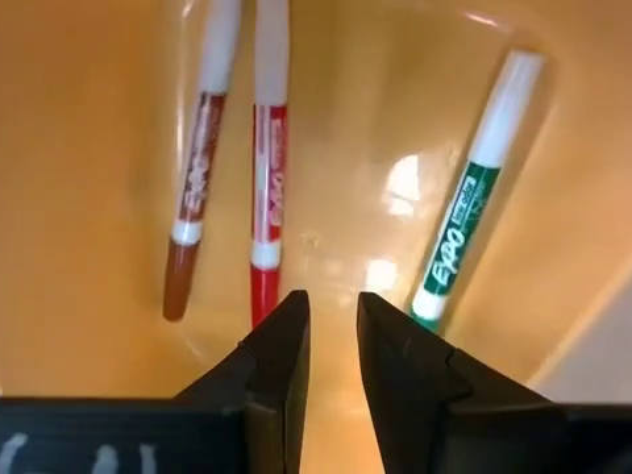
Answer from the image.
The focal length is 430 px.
gripper axis vs the green marker at 512,91: inside 50 mm?
No.
Based on this wrist cam shot, is the red marker at 266,178 left of where the TCP is now?
Yes.
What's the forward offset of the red marker at 266,178 from the fingertips along the tool axis? [millimeters]
41 mm ahead.
